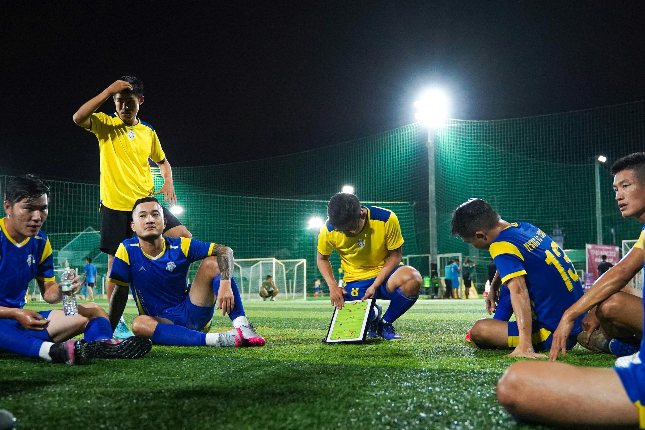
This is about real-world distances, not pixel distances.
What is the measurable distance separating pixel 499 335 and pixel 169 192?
3174 millimetres

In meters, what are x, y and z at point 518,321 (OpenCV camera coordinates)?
(1.28, 0.70, 3.95)

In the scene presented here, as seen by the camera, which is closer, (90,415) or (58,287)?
(90,415)

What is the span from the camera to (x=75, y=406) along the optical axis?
219 cm

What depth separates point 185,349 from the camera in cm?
468

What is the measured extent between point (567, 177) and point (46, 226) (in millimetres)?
19516

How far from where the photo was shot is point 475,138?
832 inches

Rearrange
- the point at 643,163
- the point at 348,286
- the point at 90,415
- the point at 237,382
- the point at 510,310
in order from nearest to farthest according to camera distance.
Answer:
the point at 90,415 < the point at 237,382 < the point at 643,163 < the point at 510,310 < the point at 348,286

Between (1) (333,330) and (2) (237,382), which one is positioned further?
(1) (333,330)

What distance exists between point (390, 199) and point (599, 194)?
8.03m

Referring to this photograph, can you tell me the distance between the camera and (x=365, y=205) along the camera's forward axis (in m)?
6.10

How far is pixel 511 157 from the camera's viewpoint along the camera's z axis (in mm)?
21866

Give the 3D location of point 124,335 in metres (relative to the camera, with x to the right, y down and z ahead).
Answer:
(-1.76, 1.07, 5.24)

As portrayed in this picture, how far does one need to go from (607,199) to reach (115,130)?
26.3 meters

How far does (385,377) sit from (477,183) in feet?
66.7

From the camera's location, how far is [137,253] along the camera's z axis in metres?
4.89

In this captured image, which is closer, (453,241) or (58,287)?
(58,287)

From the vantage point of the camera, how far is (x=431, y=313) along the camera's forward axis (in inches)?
442

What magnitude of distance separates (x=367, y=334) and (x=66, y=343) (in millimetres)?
2935

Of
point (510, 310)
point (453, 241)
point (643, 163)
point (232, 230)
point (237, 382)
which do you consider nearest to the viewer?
point (237, 382)

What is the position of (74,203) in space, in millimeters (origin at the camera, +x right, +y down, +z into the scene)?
(-7838, -364, 18631)

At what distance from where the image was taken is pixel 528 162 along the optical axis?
22.9 m

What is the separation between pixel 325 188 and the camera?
2348 centimetres
